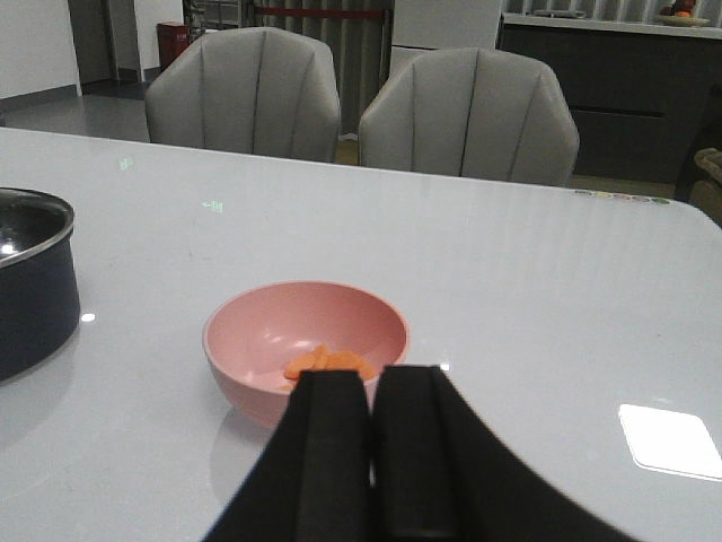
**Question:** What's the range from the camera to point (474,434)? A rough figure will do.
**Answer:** ~9 cm

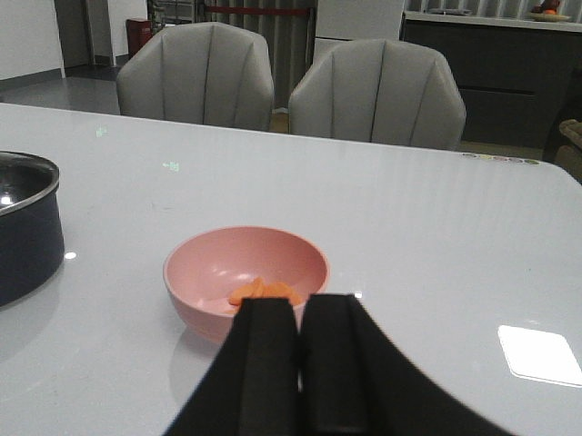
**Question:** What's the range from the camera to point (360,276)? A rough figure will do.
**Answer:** ~47 cm

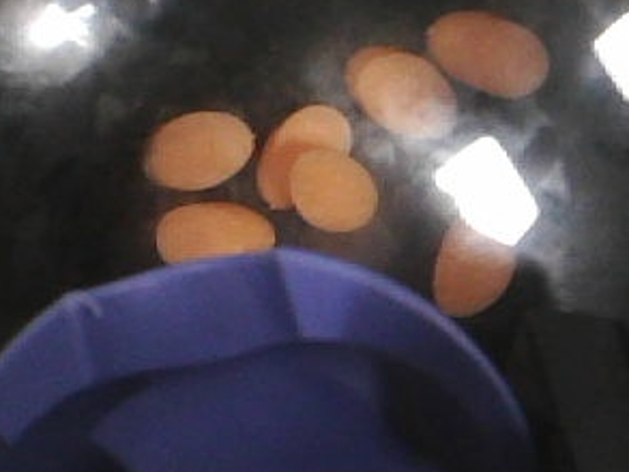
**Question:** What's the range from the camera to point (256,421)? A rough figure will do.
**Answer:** ~10 cm

